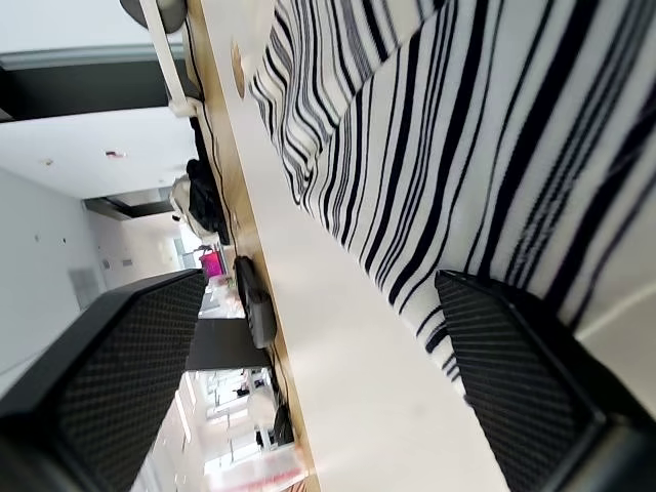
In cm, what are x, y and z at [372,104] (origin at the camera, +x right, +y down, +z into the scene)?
(1.6, -6.0, 11.7)

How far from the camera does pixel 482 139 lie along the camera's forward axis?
0.084 metres

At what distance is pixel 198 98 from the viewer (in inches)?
25.39

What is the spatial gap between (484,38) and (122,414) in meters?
0.115

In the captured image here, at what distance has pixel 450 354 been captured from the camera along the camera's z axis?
110mm

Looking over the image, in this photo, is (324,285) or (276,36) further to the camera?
(324,285)

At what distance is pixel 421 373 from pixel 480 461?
0.113ft

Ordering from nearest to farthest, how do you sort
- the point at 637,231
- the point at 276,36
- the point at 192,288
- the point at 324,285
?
the point at 637,231 < the point at 192,288 < the point at 276,36 < the point at 324,285

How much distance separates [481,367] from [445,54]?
83 mm

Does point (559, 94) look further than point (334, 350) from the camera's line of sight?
No

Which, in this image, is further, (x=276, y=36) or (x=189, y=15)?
(x=189, y=15)

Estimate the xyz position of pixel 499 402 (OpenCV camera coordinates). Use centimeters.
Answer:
(3.7, 3.0, 6.7)

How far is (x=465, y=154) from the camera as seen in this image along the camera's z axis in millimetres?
89

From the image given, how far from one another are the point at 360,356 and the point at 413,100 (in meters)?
0.143

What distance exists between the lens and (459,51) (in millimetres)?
82

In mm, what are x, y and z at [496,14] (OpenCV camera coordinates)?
(39, -57, 71)

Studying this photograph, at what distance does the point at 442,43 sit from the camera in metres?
0.085

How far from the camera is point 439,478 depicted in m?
0.138

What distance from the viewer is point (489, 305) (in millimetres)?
69

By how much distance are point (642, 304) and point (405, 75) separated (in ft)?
0.286

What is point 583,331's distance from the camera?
0.075 metres

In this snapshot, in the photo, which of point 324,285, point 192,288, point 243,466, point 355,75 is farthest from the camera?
point 243,466

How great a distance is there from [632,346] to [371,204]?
9.3 cm
